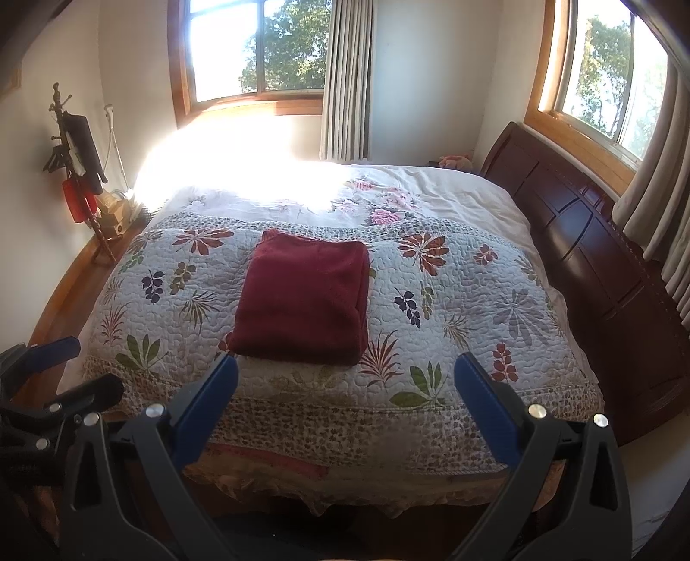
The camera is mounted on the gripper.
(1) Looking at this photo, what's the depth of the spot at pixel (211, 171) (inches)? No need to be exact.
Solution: Roughly 60 in from the viewpoint.
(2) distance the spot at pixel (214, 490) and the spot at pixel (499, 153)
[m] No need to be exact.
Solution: I'd say 2.28 m.
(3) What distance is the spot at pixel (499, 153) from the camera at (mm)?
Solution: Looks like 1409 mm.
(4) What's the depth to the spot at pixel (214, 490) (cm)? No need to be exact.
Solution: Looks like 59 cm.
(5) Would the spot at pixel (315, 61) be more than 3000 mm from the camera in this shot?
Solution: No.
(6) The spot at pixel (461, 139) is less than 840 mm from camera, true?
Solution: No.
